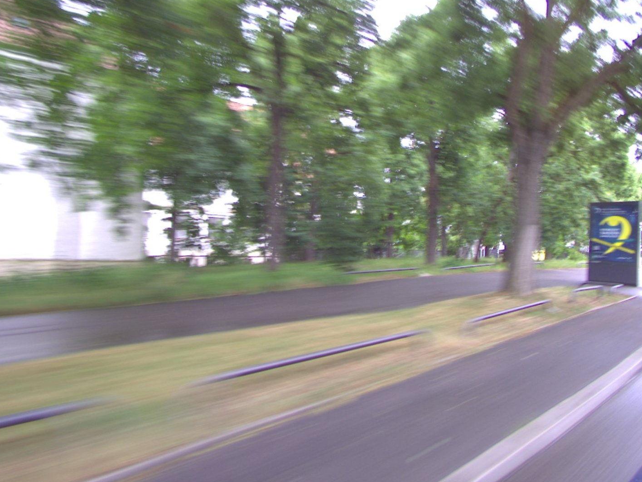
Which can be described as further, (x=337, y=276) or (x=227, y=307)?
(x=337, y=276)

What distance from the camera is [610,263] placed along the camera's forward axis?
14839mm

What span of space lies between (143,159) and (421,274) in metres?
8.65

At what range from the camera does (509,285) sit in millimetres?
9104

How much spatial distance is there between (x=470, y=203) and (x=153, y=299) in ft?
50.8

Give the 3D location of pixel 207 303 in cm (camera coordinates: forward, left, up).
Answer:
(814, 208, -110)

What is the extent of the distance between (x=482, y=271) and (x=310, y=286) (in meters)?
8.02

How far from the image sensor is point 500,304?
814cm

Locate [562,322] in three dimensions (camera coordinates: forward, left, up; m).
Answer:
(7.52, -3.91, -1.27)

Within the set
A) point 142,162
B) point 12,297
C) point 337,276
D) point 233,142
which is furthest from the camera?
point 233,142

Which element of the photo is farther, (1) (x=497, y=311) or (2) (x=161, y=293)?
(2) (x=161, y=293)

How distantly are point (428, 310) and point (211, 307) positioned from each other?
12.1 ft

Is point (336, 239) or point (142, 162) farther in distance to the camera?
point (336, 239)

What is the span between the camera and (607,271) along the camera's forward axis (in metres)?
14.9

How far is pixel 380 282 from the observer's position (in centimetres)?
1187

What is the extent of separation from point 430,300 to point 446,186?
9.96 metres

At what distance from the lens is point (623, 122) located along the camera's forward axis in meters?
13.2

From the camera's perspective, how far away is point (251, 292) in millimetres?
9591

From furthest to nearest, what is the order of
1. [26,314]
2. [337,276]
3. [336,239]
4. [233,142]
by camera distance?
[233,142]
[336,239]
[337,276]
[26,314]

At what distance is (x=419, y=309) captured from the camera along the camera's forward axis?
7.75 metres

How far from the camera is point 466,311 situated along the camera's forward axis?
753cm

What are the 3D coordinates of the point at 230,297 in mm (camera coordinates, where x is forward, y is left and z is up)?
(8934, 1814, -1084)

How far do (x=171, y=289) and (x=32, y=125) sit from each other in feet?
12.5
